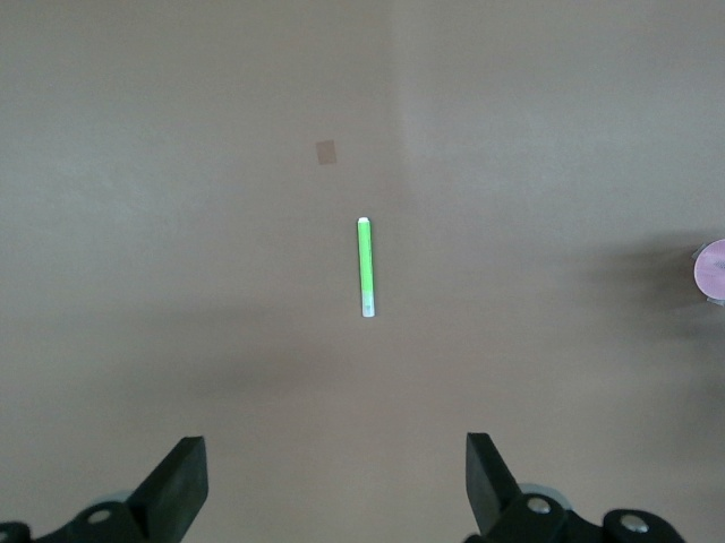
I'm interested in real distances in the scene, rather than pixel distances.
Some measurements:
Q1. Give an estimate of the distance between point (42, 206) and point (341, 251).
A1. around 16.2 inches

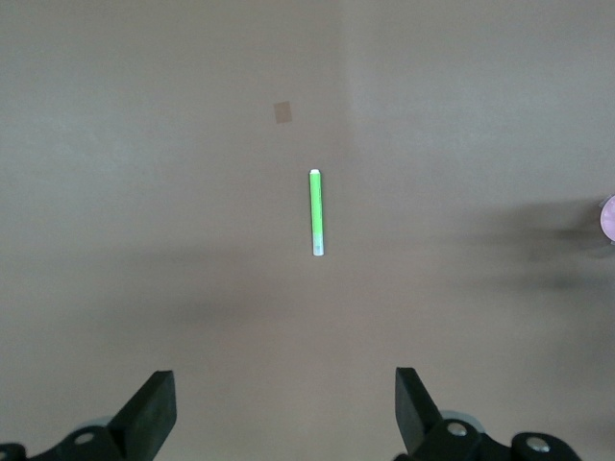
Q2. Give an estimate of the distance between point (242, 190) and point (174, 117).
A2. around 5.9 inches

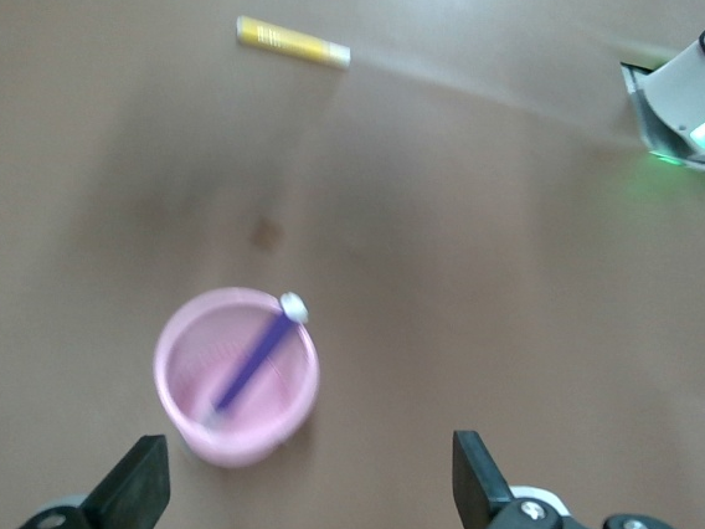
Q3. Give an estimate of the distance between point (78, 168) and point (157, 97).
A3. around 4.3 inches

